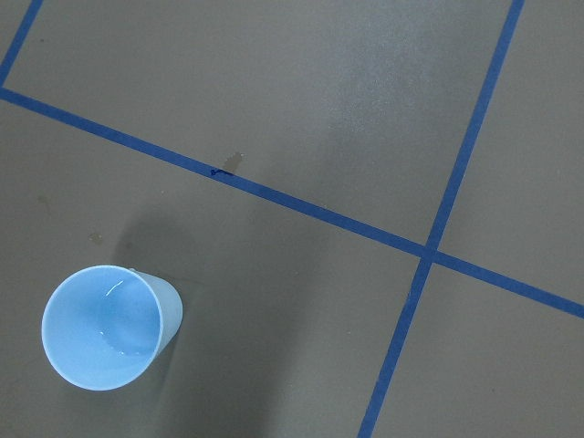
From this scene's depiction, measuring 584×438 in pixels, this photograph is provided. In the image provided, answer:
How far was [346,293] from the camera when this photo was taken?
340mm

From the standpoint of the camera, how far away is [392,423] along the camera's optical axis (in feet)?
1.08

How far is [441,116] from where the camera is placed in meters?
0.35

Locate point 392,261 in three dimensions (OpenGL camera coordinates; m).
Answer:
(0.082, -0.036, -0.341)

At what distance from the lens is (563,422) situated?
0.33 meters

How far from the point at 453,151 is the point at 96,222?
30.3cm

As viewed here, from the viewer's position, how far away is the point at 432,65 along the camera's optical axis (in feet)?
1.17

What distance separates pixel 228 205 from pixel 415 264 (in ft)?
0.53

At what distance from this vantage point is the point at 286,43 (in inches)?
14.25

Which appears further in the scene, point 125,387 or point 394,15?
point 394,15

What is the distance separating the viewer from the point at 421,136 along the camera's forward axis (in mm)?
351

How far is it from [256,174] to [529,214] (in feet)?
0.74

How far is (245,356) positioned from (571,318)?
10.32 inches

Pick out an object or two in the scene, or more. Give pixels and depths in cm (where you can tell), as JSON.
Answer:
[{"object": "pale blue cup", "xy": [99, 328], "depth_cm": 32.1}, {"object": "water", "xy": [118, 347]}]

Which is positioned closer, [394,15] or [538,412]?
[538,412]

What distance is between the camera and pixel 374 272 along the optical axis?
341 millimetres

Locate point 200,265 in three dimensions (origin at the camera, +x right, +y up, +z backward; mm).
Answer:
(-75, -40, -345)

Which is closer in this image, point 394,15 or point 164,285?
point 164,285
